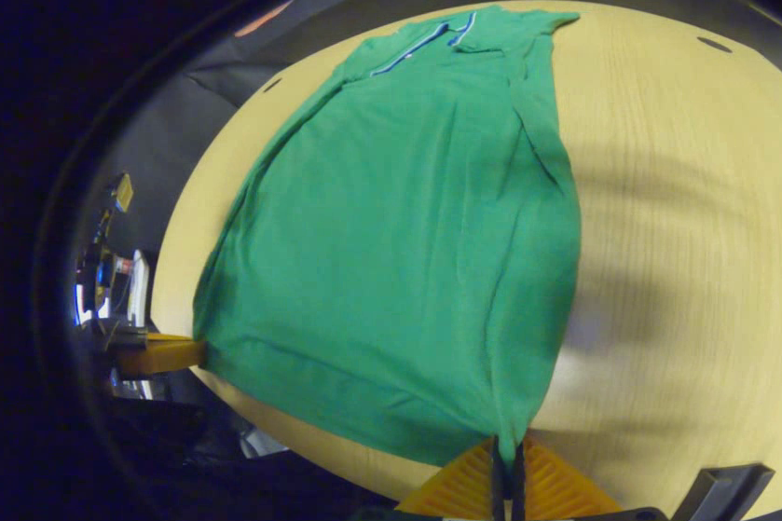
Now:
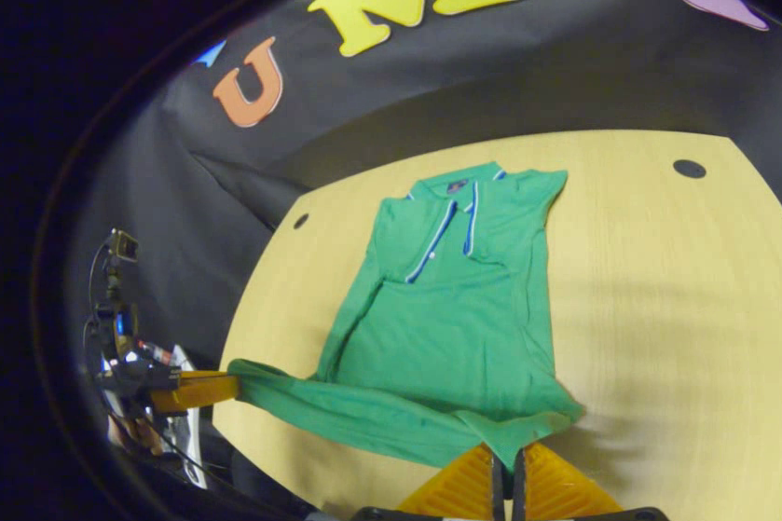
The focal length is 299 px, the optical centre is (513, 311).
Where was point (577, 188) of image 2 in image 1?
[590, 27]
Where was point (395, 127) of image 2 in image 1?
out of view
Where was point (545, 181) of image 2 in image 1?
[554, 15]
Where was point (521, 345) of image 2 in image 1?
[510, 107]
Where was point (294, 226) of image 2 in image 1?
[263, 91]
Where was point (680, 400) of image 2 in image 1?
[742, 203]
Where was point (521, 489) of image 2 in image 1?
on the gripper
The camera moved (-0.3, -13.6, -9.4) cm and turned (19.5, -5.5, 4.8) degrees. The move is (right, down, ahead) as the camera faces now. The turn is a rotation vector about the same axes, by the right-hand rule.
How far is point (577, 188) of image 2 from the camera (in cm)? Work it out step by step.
Same point in image 1: (590, 27)
Lens distortion: too large to triangulate
Estimated depth ≈ 39.9 cm
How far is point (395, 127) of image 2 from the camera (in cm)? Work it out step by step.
Same point in image 1: out of view, so can't triangulate
Estimated depth ≈ 46.6 cm
